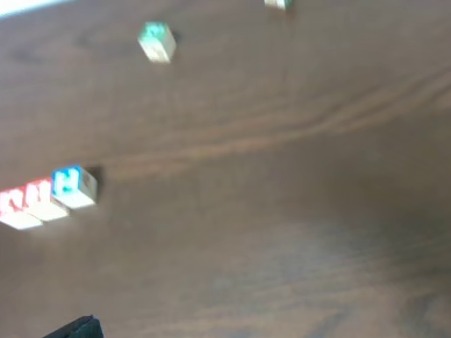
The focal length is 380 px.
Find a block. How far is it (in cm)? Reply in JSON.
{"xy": [73, 184], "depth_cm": 37.4}
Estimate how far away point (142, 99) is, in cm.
45.2
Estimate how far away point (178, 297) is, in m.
0.34
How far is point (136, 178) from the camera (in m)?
0.41
